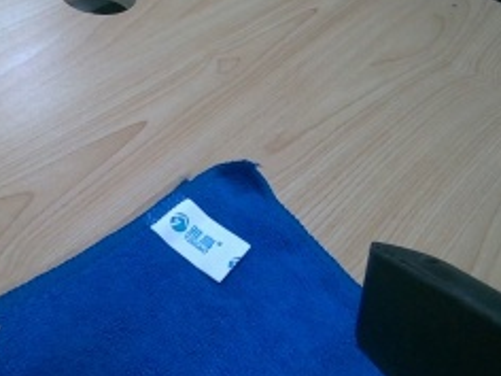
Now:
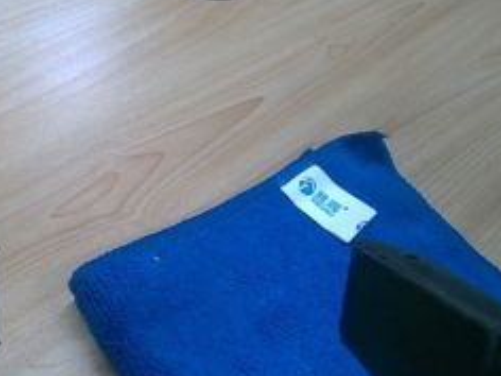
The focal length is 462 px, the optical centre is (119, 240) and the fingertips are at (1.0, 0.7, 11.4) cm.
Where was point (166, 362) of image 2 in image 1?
out of view
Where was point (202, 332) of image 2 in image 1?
out of view
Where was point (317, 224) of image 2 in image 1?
[189, 263]
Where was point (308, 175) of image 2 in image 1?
[181, 210]
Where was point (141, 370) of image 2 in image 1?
out of view
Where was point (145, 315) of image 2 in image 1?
out of view
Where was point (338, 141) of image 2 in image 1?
[212, 170]
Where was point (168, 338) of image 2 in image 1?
out of view
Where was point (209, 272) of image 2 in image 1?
[64, 332]
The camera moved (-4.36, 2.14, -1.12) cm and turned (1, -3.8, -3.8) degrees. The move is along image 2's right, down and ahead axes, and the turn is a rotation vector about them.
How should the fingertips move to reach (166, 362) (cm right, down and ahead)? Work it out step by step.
In image 1: out of view, so can't triangulate
Depth ≈ 14.8 cm
Right of the camera = (x - centre x) × depth / focal length = (166 - 119) × 14.8 / 462 = 1.5 cm
Down from the camera = (y - centre y) × depth / focal length = (362 - 240) × 14.8 / 462 = 3.9 cm
From the fingertips = (right, down, depth) - fingertips = (1.5, 3.9, 14.8) - (1.0, 0.7, 11.4) = (0.5, 3.2, 3.4) cm
Would the fingertips close on that exact spot? no
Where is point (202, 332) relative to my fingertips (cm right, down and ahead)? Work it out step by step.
In image 1: out of view, so can't triangulate
Depth ≈ 15.9 cm
Right of the camera = (x - centre x) × depth / focal length = (202 - 119) × 15.9 / 462 = 2.9 cm
Down from the camera = (y - centre y) × depth / focal length = (332 - 240) × 15.9 / 462 = 3.2 cm
From the fingertips = (right, down, depth) - fingertips = (2.9, 3.2, 15.9) - (1.0, 0.7, 11.4) = (1.9, 2.5, 4.5) cm
Would the fingertips close on that exact spot? no
